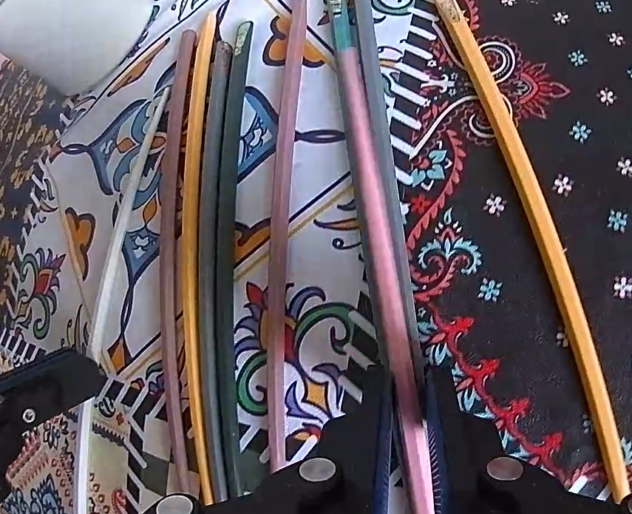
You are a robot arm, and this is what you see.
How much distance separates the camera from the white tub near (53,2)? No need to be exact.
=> 21 centimeters
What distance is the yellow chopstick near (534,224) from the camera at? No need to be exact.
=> 13 centimeters
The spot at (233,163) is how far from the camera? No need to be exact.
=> 18 centimeters
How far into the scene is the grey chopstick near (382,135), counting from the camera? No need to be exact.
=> 16 centimeters
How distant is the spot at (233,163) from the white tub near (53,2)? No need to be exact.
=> 17 centimeters
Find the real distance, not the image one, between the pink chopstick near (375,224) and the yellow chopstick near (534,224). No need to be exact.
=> 5 centimeters
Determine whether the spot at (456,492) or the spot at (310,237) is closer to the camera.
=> the spot at (456,492)
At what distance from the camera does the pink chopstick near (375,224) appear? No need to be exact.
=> 15 centimeters
